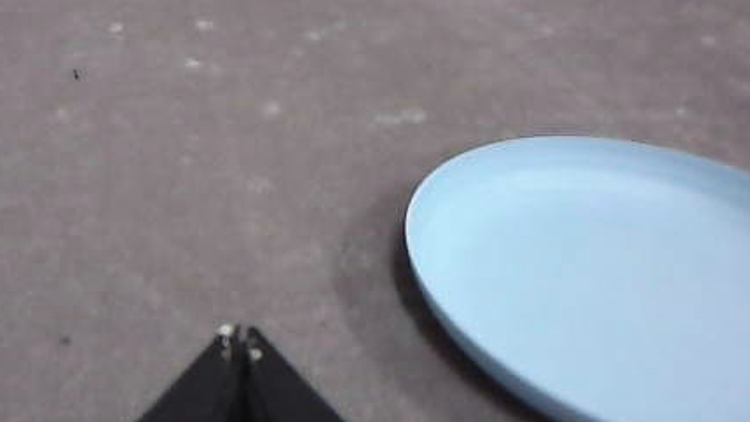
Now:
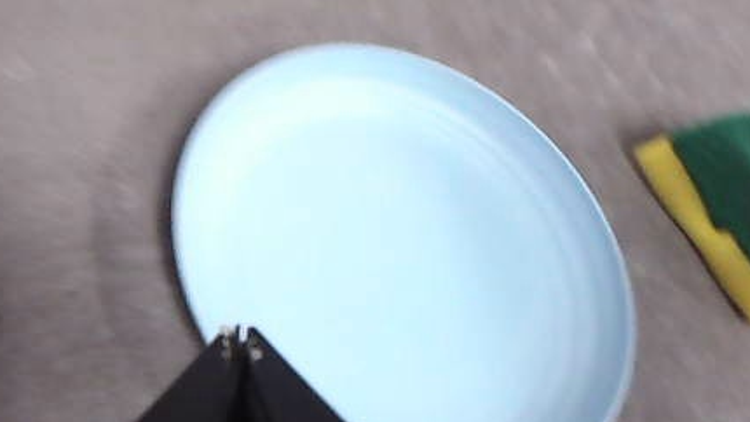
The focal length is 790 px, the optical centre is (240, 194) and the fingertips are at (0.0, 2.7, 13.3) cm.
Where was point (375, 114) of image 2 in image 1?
[589, 194]
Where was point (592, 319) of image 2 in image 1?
out of view
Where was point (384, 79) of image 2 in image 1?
[587, 164]
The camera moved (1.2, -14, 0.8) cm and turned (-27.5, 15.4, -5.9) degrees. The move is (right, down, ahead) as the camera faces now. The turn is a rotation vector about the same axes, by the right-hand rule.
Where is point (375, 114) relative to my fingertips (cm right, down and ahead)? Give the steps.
Same point in image 1: (589, 194)
Lens distortion: small
With the camera's turn undone = (589, 194) rotated by (27.5, -15.4, 5.9) degrees = (396, -173)
Parallax in y = -173 - 114 = -287 px
Pixels from centre = -173 - 194 = -367 px
Depth = (focal length * move down - pixels from centre * move ahead) / parallax = (790 * (-14) - (-367) * 0.8) / (-287) = (-11060 - (-293.6)) / (-287) = -10766.4 / (-287) = 37.5 cm
Right of the camera = (x - centre x) * depth / focal length = (375 - 240) * 37.5 / 790 = 6.4 cm
Down from the camera = (y - centre y) * depth / focal length = (114 - 194) * 37.5 / 790 = -3.8 cm
Offset = (right, down, depth) - fingertips = (6.4, -3.8, 37.5) - (0.0, 2.7, 13.3) = (6.4, -6.5, 24.2) cm
Would closing now pinch that exact spot? no
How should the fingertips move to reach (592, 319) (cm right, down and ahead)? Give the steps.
Same point in image 1: out of view, so can't triangulate
Depth: about 34.9 cm
Right of the camera: about 15.4 cm
Down from the camera: about 5.5 cm
Offset = (right, down, depth) - fingertips = (15.4, 5.5, 34.9) - (0.0, 2.7, 13.3) = (15.4, 2.8, 21.6) cm
Would closing now pinch that exact spot? no
